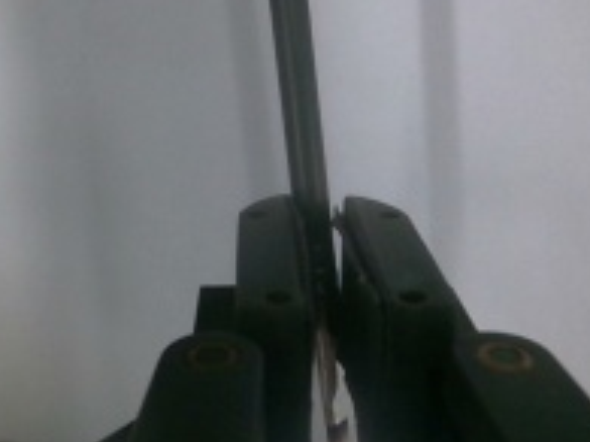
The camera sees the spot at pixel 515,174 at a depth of 14.4cm.
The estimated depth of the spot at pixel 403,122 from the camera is 14.5cm.
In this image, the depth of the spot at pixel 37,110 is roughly 15.0cm.
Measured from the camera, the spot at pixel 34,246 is 15.4cm away.
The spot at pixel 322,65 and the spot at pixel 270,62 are 1.1cm apart.
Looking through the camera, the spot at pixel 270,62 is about 14.5cm away.
